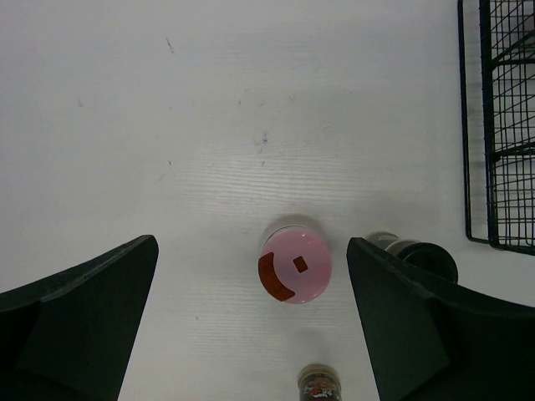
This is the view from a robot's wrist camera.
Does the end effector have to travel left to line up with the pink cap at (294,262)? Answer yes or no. No
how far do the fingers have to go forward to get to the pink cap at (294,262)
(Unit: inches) 0.8 in
